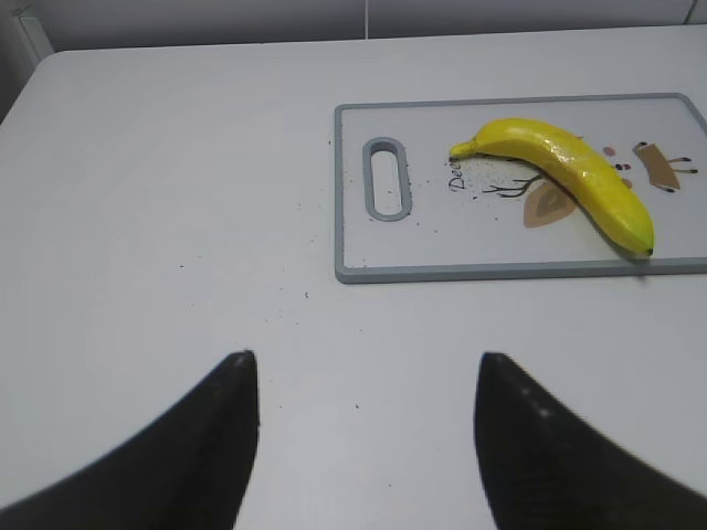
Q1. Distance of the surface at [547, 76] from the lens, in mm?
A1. The surface at [547, 76] sits about 599 mm away.

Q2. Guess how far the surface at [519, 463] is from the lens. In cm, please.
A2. The camera is 9.2 cm from the surface at [519, 463].

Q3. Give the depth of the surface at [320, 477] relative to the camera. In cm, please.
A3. Roughly 32.9 cm.

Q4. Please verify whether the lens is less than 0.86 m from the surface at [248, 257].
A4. Yes

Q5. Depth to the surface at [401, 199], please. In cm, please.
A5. Roughly 47.6 cm.

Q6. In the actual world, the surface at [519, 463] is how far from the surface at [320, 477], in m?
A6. It's about 0.262 m.

